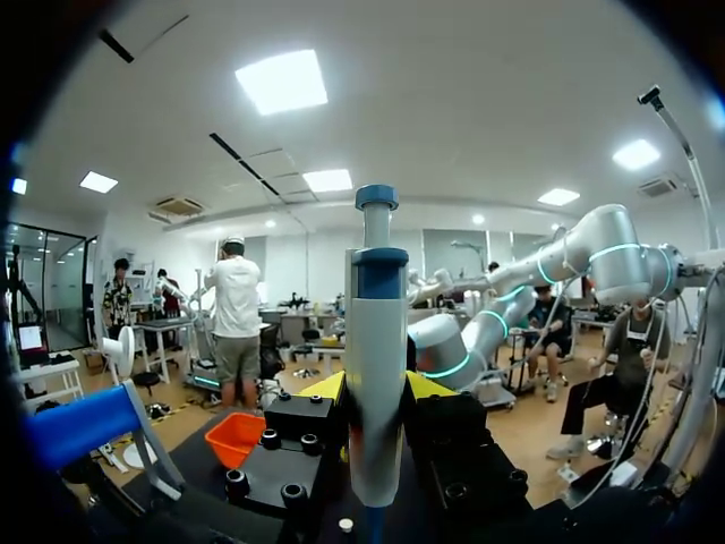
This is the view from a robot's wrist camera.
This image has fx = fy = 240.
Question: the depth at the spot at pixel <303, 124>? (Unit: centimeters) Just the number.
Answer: 175.4

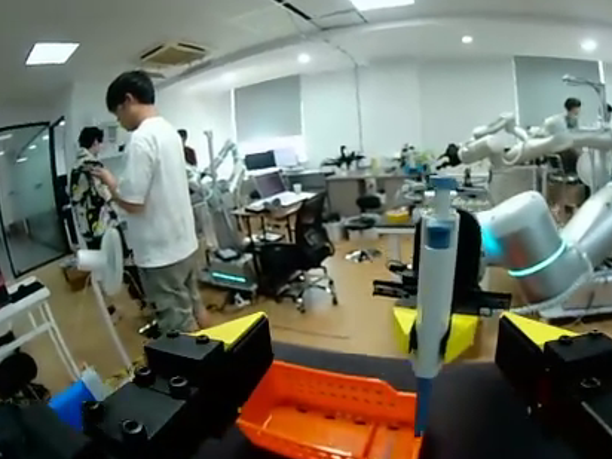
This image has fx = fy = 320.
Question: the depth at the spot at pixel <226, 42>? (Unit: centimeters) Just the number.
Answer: 342.5

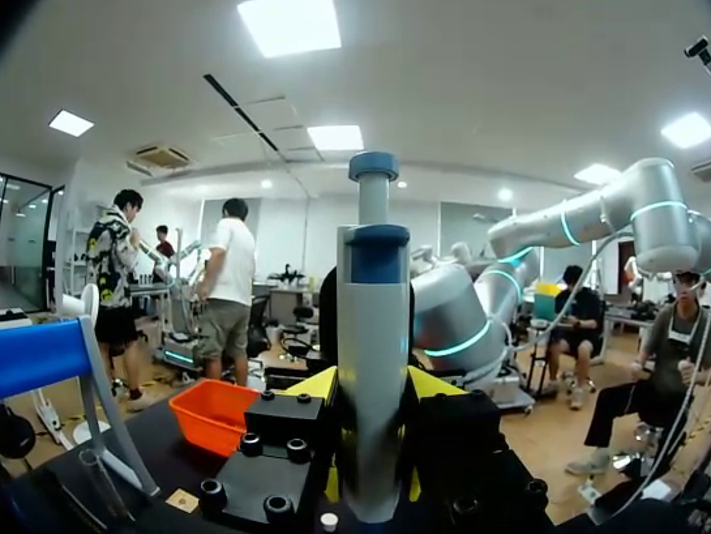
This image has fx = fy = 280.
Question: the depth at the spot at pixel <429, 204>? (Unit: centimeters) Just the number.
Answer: 518.7

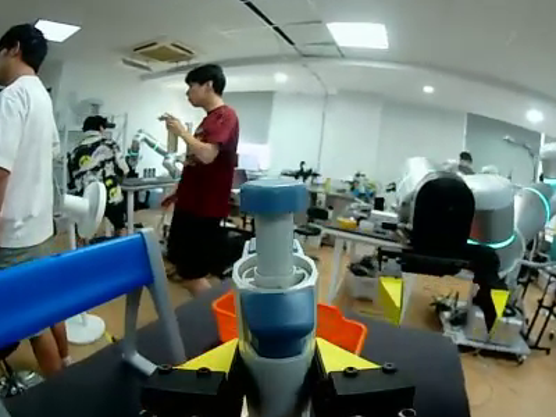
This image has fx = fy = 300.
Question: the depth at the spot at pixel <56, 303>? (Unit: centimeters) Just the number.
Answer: 23.4

